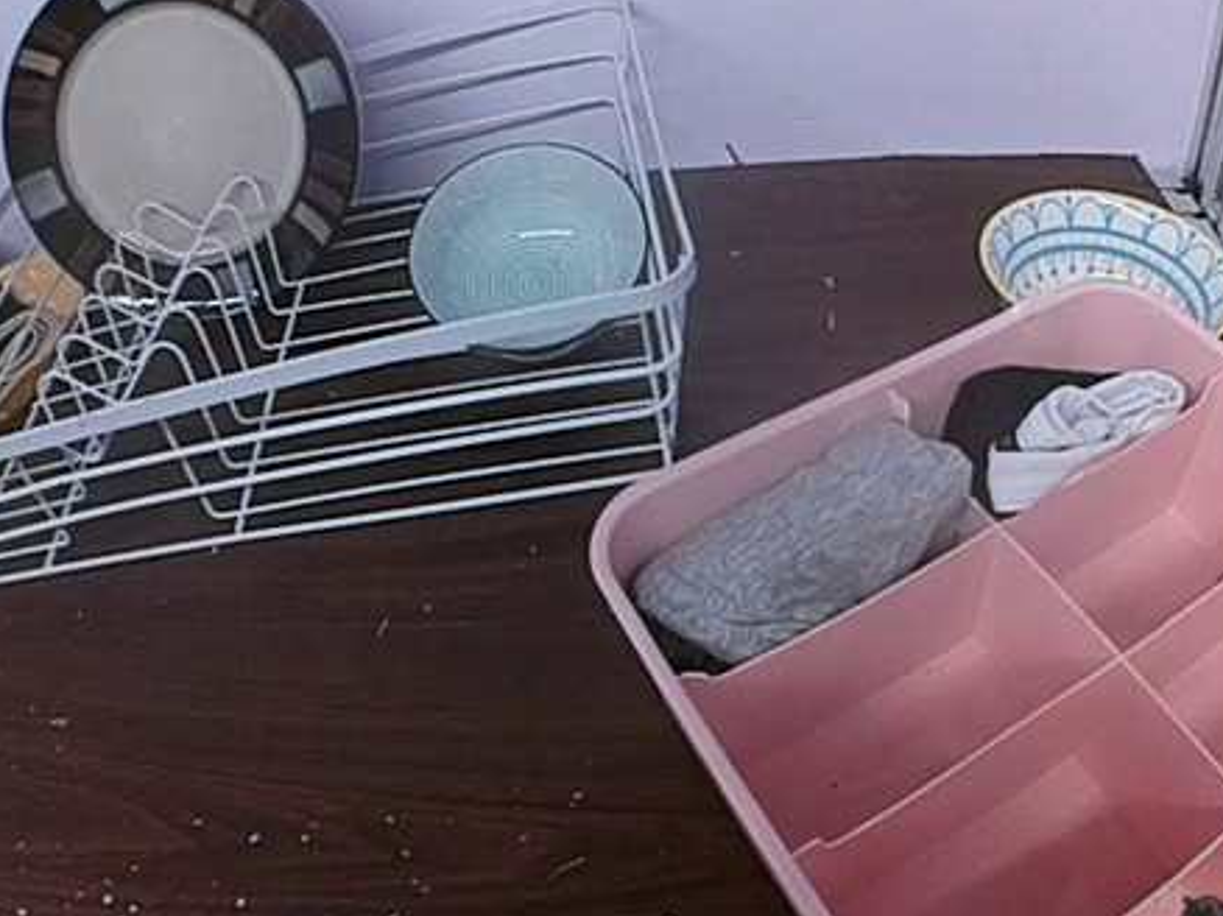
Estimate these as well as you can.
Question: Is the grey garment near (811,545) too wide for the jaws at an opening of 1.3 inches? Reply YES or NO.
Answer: YES

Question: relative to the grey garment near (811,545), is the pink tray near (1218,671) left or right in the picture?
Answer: right

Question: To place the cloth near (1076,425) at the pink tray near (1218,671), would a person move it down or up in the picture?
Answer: down

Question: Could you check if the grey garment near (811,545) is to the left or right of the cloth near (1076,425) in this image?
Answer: left

